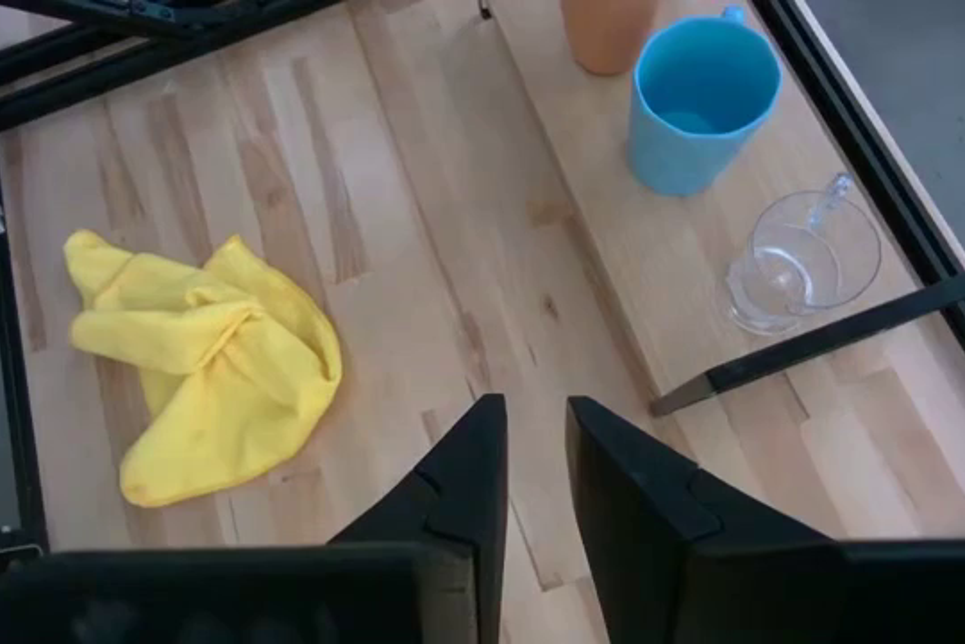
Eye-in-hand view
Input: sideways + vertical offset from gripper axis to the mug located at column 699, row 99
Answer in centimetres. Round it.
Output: You'd move 14cm to the right and 6cm up.
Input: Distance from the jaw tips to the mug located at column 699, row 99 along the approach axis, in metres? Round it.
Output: Estimated 0.36m.
